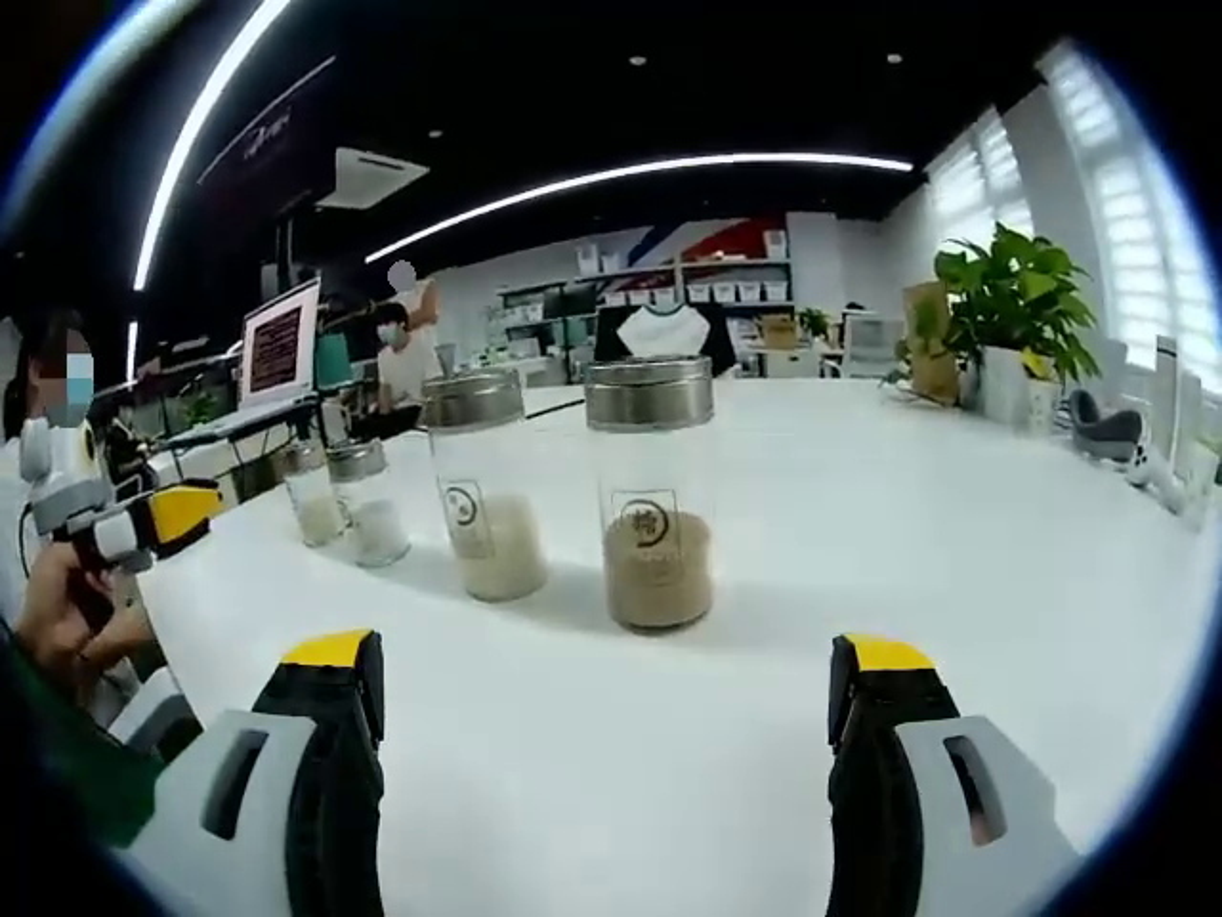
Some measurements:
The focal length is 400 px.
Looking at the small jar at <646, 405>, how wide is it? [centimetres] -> The small jar at <646, 405>: about 4.6 cm.
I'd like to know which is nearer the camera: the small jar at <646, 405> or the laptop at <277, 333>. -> The small jar, by the look of it.
